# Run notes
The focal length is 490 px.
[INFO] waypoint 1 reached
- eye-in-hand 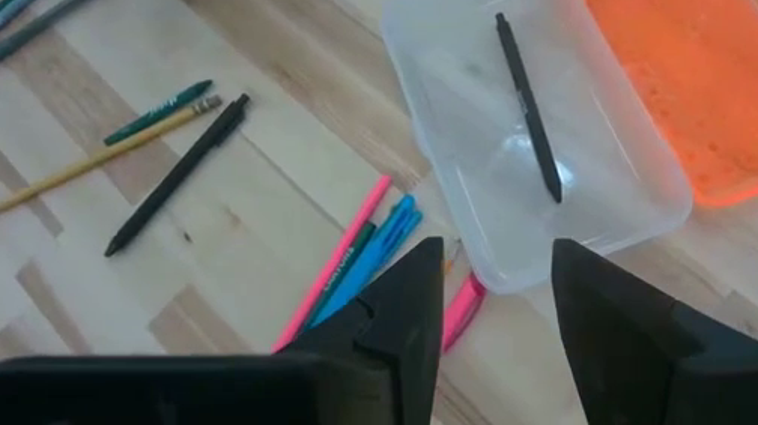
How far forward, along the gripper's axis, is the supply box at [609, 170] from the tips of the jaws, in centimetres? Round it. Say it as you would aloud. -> Twenty centimetres.
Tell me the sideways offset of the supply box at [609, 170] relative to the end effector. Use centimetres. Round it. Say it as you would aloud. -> Right nine centimetres.
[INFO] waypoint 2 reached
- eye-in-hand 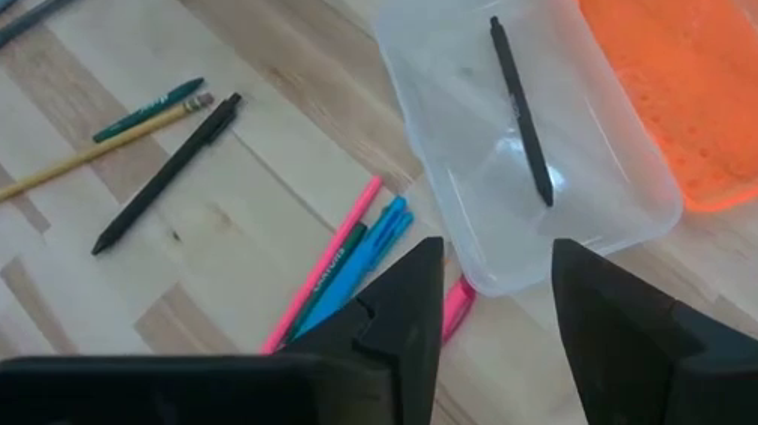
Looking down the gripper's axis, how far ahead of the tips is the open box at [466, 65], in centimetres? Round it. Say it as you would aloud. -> Twenty-six centimetres.
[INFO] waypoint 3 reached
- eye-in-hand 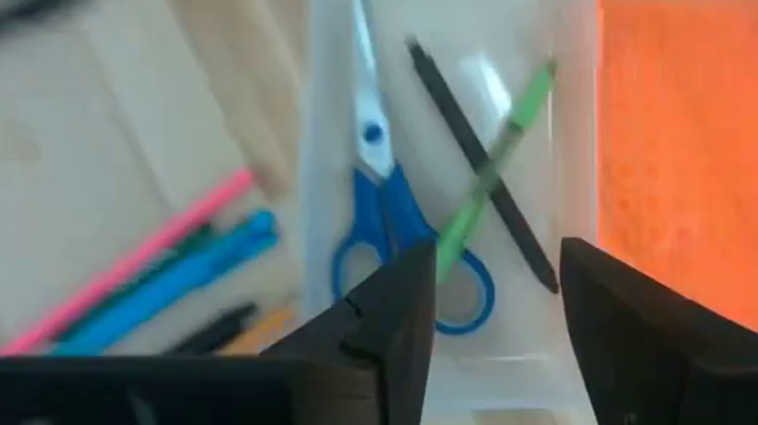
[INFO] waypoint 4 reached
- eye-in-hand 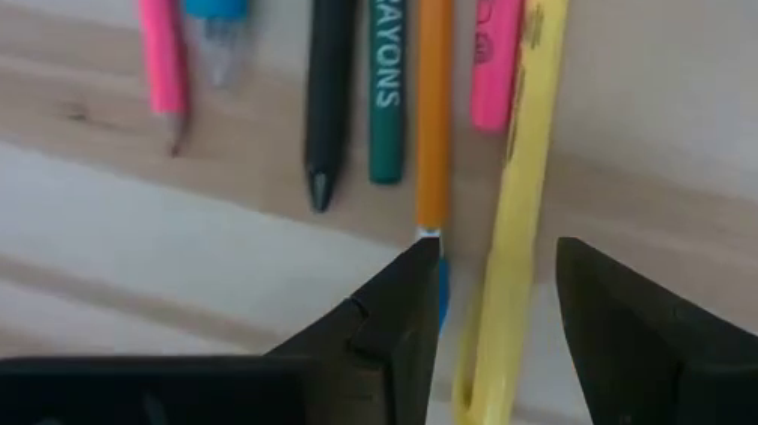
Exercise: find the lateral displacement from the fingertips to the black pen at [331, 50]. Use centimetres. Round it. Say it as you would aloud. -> Left four centimetres.
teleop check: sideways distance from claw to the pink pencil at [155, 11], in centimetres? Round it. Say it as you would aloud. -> Left eight centimetres.
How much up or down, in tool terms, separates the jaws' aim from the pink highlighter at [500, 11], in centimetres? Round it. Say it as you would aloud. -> Up five centimetres.
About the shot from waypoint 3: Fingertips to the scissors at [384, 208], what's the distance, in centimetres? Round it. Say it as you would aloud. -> Fourteen centimetres.
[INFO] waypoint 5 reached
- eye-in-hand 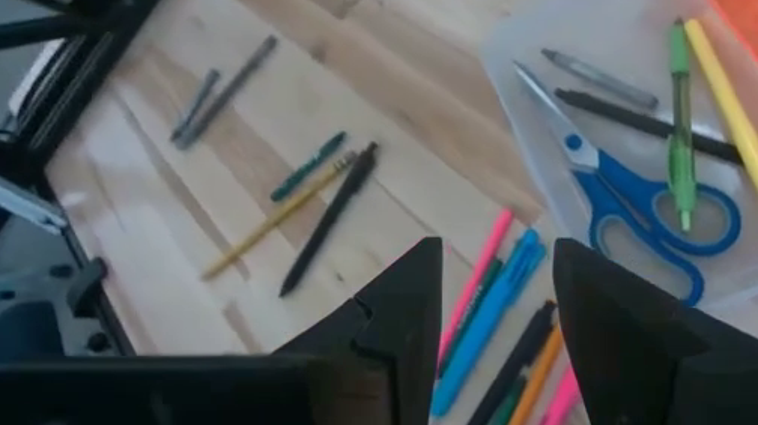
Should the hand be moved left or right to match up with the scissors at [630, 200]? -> Right.
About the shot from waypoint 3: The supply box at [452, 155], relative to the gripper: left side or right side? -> Left.
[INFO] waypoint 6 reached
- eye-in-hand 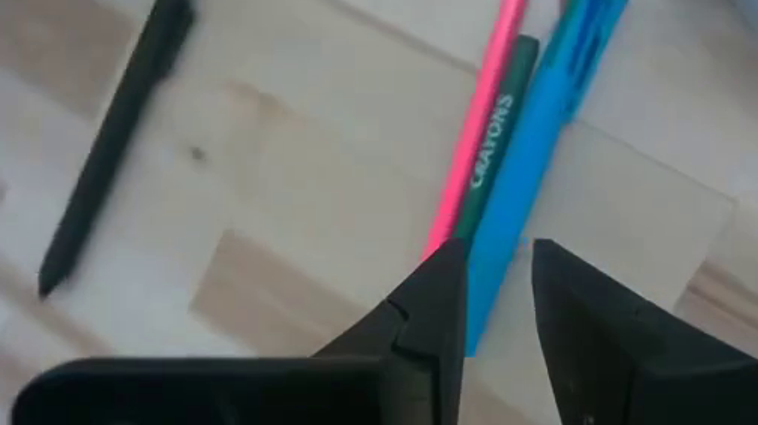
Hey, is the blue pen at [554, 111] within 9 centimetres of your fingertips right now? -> Yep.
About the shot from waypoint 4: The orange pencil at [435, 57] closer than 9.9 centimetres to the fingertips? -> Yep.
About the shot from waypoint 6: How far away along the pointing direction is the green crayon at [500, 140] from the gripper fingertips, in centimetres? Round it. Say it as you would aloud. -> Six centimetres.
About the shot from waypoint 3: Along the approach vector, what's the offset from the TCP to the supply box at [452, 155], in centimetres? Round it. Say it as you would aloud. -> Fourteen centimetres.
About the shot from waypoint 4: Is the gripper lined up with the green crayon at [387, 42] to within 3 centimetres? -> Nope.
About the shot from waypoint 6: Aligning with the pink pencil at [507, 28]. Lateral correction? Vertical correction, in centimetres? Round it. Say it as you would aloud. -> Right one centimetre / up four centimetres.
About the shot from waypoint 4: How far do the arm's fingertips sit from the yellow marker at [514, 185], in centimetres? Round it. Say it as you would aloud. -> Two centimetres.
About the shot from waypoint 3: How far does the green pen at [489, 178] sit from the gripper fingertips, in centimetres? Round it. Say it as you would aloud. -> Fourteen centimetres.
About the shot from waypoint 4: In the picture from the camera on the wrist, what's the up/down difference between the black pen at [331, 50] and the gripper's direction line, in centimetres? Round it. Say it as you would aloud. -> Up four centimetres.
